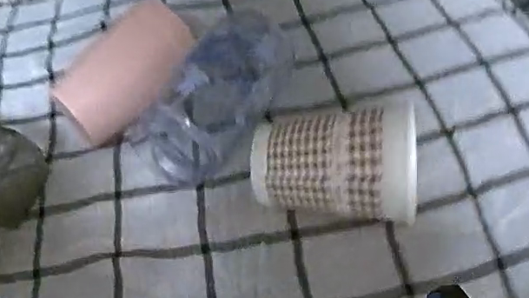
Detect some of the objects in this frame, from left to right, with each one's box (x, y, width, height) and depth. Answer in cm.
- clear plastic bottle: [128, 11, 166, 175], 33.9 cm
- brown patterned paper cup: [250, 101, 167, 123], 27.7 cm

